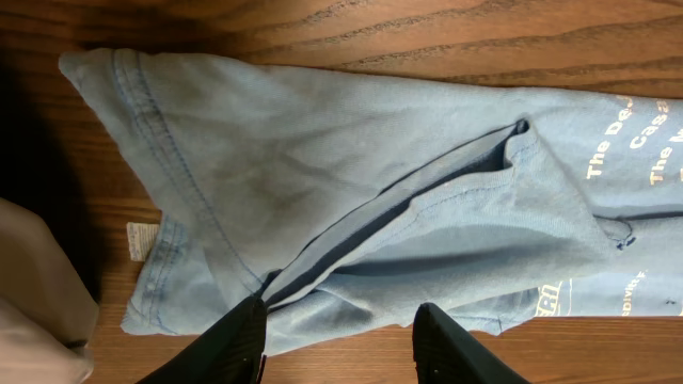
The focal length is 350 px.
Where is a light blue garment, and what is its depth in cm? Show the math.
Pixel: (374, 195)
Edges: (355, 333), (380, 77)
Span in pixels = √((380 - 355)² + (333 - 77)²) = 257 px
Physical span ≈ 13.8 cm
Depth = focal length · physical span / span in pixels = 350 · 13.8 / 257 = 18.8 cm
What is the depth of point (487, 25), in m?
0.155
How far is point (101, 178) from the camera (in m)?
0.171
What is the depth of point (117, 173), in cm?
17.0
